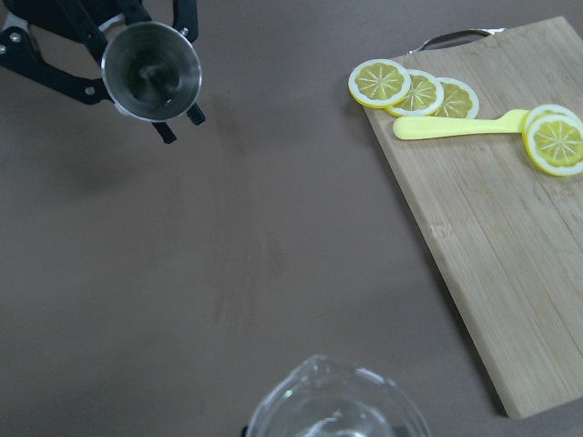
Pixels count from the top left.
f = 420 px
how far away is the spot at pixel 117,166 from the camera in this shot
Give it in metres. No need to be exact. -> 0.40 m
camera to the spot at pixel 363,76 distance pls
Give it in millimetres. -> 408 mm
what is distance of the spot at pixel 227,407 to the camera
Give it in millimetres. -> 308 mm
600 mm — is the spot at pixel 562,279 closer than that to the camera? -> Yes
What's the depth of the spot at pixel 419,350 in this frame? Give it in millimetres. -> 323 mm
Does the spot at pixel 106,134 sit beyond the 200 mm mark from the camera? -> Yes
